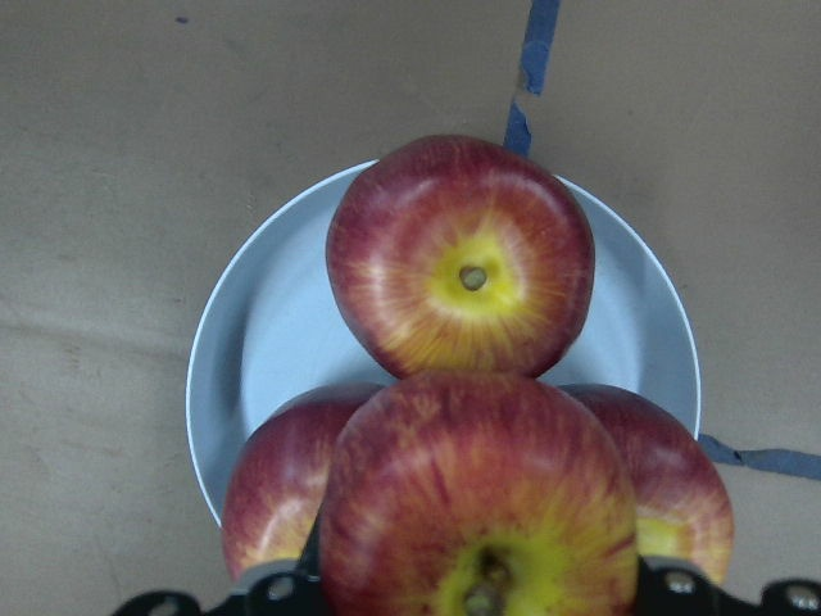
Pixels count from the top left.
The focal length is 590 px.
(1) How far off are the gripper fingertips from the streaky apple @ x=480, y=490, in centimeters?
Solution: 5.5 centimeters in a straight line.
